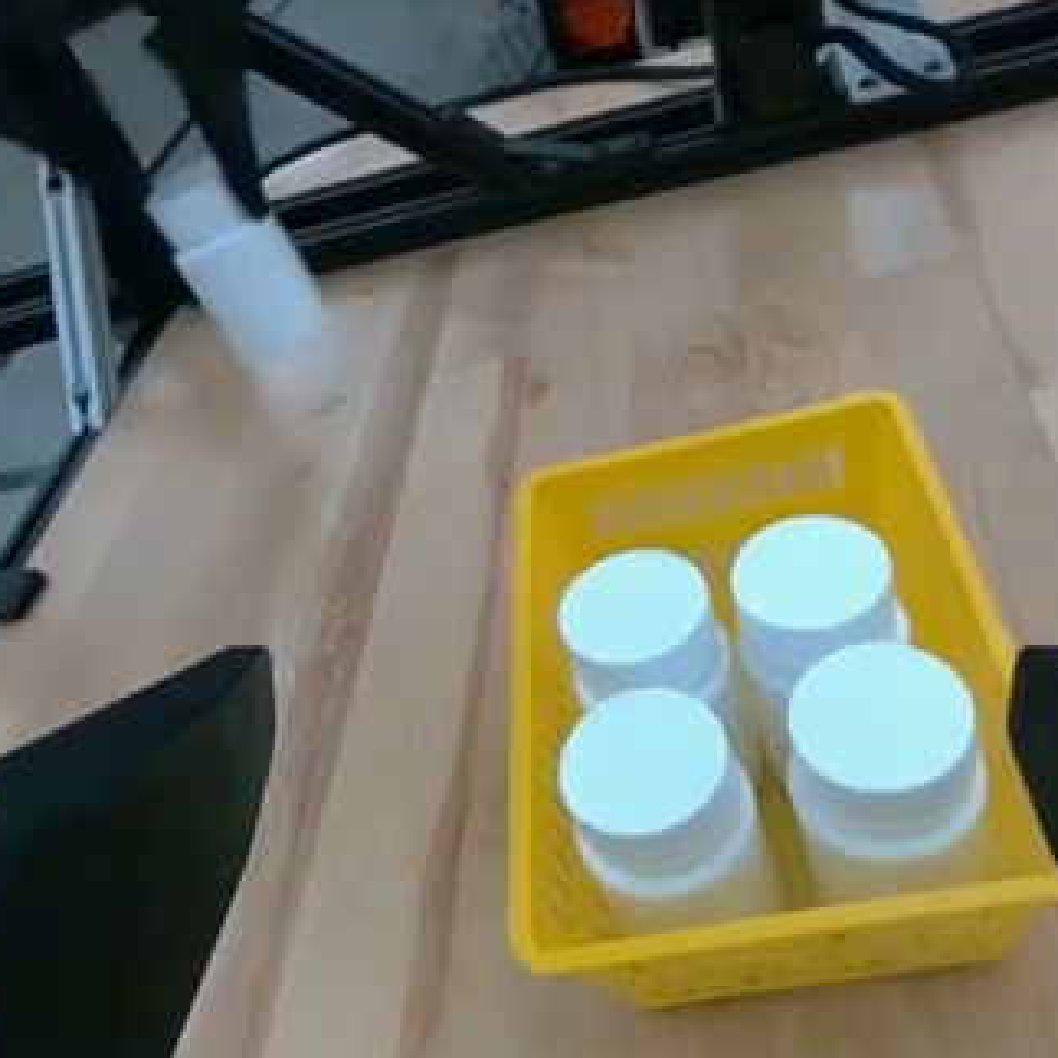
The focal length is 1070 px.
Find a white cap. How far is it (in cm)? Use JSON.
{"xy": [650, 774], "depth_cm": 21.3}
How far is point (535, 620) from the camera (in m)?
0.275
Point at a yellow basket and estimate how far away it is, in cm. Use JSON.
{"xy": [679, 496], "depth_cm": 31.1}
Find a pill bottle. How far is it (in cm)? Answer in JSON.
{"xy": [817, 604], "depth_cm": 23.3}
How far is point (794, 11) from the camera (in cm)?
48.8
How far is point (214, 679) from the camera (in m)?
0.097
